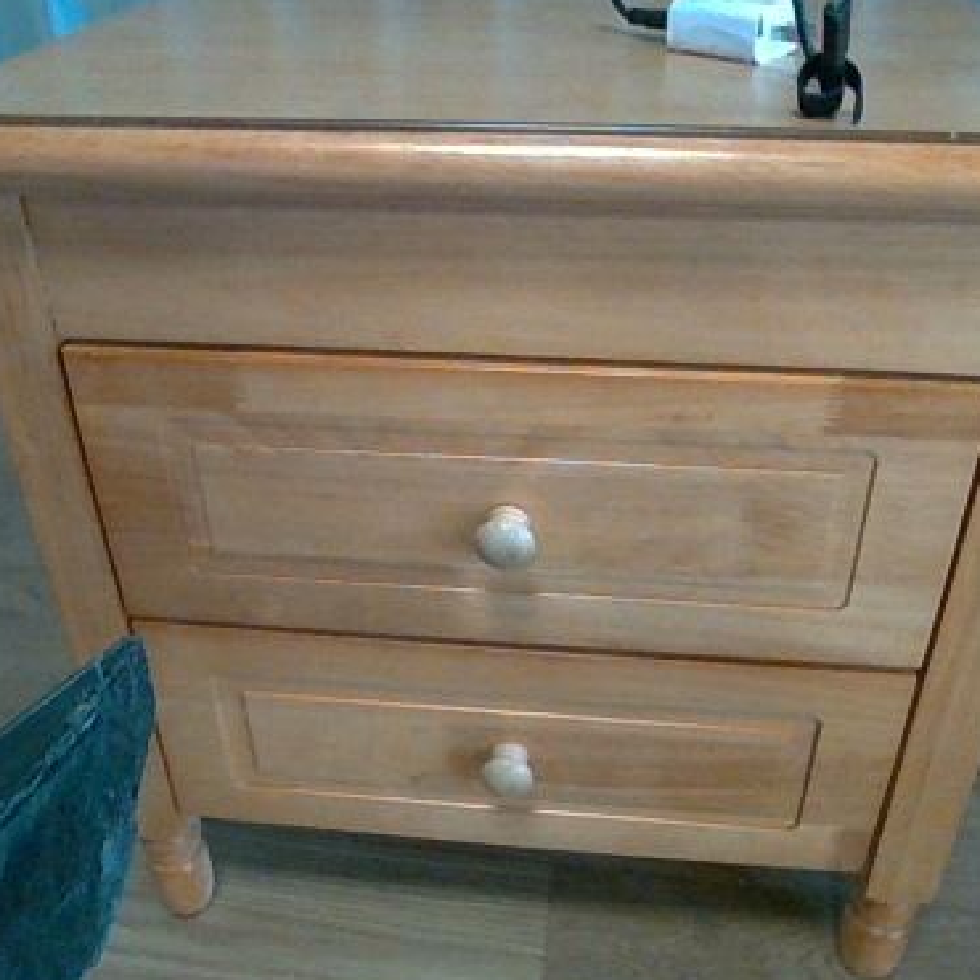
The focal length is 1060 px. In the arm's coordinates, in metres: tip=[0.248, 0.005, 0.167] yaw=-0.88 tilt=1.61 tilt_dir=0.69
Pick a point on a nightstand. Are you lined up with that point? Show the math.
Nightstand: at (539, 178)
Spot straight below the gripper: below the image
Offset right in the image: about 0.008 m
Offset up in the image: about 0.286 m
Image right, in the arm's axes = (cos(yaw), sin(yaw)) = (cos(-0.88), sin(-0.88)) = (0.637, -0.771)
Image up, in the arm's axes = (-sin(yaw), cos(yaw)) = (0.771, 0.637)
Move = offset right * image right + offset up * image up = 0.008 * (0.637, -0.771) + 0.286 * (0.771, 0.637) = (0.226, 0.176) m
New position = tip + move = (0.248, 0.005) + (0.226, 0.176) = (0.474, 0.181) m
Distance to move = sqrt(0.226^2 + 0.176^2) = 0.286 m
Lined up (within 0.02 m)? 0.286 >= 0.02, so no
